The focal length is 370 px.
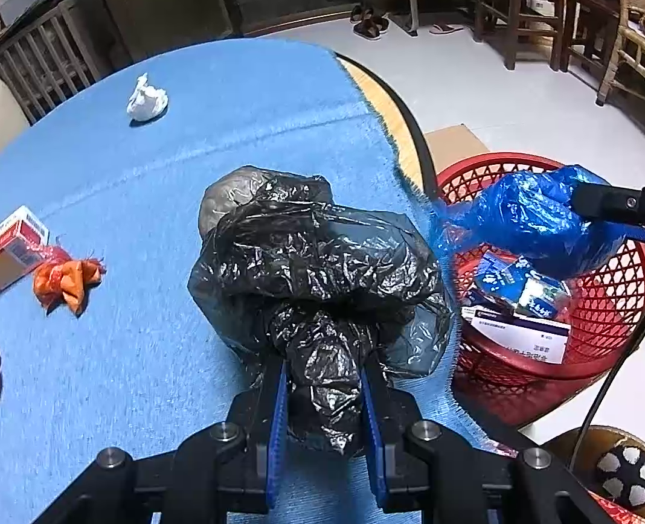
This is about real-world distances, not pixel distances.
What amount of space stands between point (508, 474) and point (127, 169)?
1.345ft

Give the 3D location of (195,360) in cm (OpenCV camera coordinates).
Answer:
(-7.7, 6.0, 21.1)

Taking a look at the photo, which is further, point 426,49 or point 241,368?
point 426,49

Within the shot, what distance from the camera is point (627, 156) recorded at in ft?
3.48

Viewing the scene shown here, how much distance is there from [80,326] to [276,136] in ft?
0.79

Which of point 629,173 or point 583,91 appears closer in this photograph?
point 629,173

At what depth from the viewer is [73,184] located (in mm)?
366

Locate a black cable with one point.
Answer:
(602,392)

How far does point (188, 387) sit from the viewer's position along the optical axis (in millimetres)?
201

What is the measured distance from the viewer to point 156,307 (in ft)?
0.79

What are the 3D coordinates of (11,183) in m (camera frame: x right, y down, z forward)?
(-0.501, -0.129, 0.431)

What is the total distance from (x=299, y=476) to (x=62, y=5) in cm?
222.8

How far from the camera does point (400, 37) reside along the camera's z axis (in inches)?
72.94

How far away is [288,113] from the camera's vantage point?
1.162 ft

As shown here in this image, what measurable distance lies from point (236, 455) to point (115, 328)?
208 mm

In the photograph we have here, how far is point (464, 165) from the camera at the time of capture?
0.34 metres

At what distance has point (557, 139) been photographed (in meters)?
1.16

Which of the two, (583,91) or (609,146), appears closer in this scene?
(609,146)
